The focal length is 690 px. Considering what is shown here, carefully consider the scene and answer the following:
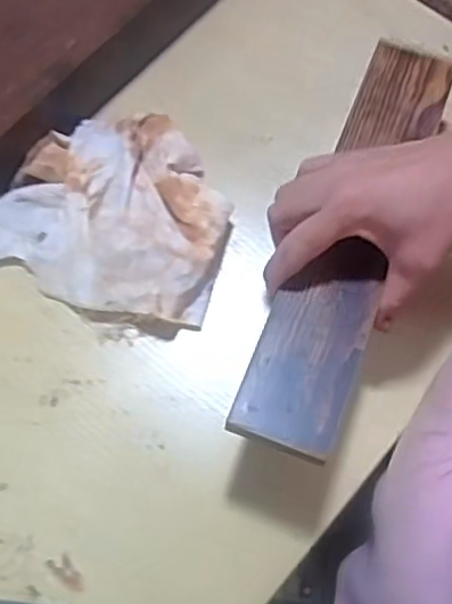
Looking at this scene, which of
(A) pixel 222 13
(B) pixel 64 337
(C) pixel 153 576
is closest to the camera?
(C) pixel 153 576

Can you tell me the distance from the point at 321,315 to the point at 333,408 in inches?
2.24

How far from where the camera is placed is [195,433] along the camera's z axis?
0.47 metres

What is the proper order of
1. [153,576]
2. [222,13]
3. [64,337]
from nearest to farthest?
1. [153,576]
2. [64,337]
3. [222,13]

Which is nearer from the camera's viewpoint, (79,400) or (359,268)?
(359,268)

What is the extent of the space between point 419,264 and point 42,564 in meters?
0.30

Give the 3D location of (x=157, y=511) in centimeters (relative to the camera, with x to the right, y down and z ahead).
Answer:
(-4.6, 14.0, 45.3)

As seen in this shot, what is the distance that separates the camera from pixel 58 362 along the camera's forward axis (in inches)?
19.17

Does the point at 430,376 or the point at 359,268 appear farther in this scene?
the point at 430,376

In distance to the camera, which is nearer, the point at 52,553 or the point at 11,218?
the point at 52,553

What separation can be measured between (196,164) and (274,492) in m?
0.24

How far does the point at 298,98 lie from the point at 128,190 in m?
0.17

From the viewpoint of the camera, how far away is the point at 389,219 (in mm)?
385

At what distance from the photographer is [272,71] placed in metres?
0.58

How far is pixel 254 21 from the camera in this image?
0.59m

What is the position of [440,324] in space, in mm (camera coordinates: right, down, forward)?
(153, 16, 495)

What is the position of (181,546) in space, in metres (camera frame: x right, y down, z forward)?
(-0.029, 0.161, 0.446)

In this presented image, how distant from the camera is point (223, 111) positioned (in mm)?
556

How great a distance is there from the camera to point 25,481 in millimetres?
458

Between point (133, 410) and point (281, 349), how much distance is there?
12.9cm

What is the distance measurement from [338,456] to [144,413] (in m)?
0.14

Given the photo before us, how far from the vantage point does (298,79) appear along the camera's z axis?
22.69 inches

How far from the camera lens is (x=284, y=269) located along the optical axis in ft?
1.34
